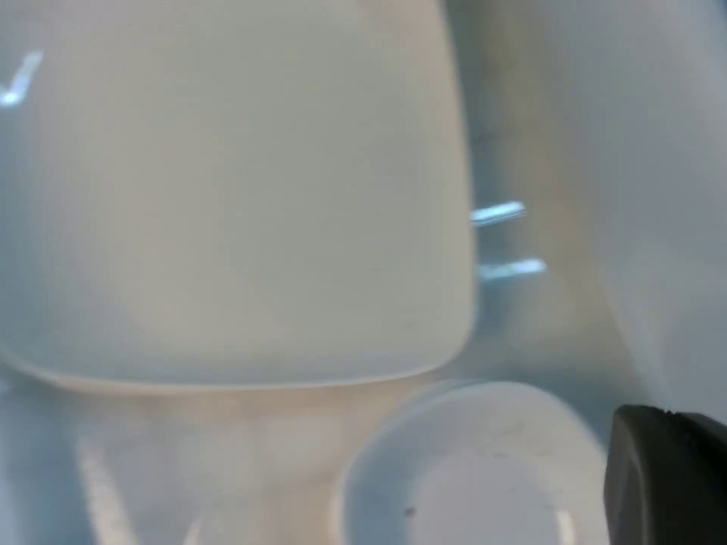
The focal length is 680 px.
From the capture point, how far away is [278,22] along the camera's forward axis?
1.189 feet

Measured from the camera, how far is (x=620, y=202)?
345mm

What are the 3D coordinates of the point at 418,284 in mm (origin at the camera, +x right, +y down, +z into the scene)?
(27, 6, 341)

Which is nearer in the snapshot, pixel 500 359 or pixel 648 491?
pixel 648 491

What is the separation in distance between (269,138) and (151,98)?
6.2 cm

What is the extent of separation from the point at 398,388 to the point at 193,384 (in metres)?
0.102

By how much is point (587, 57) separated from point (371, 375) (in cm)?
18.8

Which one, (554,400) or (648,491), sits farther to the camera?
(554,400)

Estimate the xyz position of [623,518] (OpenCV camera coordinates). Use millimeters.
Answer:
(39, 38, 102)

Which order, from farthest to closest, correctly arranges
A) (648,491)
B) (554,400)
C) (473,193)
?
(473,193), (554,400), (648,491)

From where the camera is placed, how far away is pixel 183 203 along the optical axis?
350 millimetres

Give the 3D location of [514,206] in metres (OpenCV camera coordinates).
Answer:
(0.084, -0.037, 0.375)

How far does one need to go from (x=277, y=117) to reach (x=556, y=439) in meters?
0.209

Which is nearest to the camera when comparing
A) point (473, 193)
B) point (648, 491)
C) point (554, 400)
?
point (648, 491)

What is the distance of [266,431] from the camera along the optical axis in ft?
1.164

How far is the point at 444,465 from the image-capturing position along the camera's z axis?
30.2 cm

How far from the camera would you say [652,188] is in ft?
1.026

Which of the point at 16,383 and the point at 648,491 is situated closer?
the point at 648,491

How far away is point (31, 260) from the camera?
338 millimetres

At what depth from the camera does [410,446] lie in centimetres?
29.1

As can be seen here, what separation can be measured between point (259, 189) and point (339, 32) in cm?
9.3

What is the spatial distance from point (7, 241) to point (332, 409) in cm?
17.6

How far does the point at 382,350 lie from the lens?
1.096 feet
